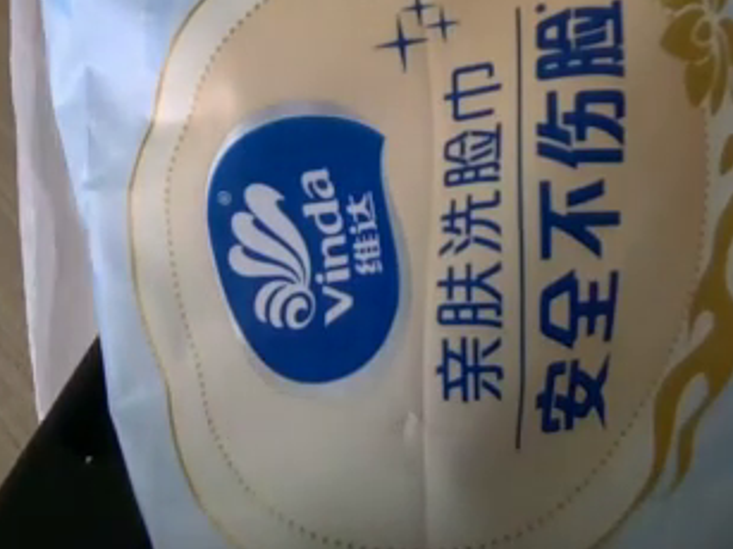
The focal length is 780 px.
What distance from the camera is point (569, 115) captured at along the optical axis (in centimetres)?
6.5

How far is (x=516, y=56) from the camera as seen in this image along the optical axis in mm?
66

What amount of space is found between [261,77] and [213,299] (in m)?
0.021

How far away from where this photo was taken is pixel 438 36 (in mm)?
67

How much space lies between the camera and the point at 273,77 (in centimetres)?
6.9

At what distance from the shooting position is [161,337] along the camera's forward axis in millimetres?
75

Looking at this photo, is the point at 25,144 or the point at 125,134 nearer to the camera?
the point at 125,134

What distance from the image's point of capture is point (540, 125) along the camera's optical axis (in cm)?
6.6

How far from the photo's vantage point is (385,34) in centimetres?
6.7

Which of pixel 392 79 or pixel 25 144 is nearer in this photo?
pixel 392 79

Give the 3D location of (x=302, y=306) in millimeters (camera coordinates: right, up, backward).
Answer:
(-6, -3, -70)

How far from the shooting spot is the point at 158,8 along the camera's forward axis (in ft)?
0.234

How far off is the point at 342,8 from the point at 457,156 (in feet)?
0.054

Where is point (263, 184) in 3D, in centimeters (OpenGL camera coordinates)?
(-0.9, 0.8, -7.0)

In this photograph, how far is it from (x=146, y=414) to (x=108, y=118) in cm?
2.9

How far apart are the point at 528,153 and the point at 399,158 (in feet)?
0.036

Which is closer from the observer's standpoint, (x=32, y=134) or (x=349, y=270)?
(x=349, y=270)

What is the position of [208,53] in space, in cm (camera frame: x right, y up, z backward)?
(-1.4, 2.0, -7.0)

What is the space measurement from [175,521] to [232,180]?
3.3 cm

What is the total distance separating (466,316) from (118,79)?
4.0 cm

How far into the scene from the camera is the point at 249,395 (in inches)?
2.85
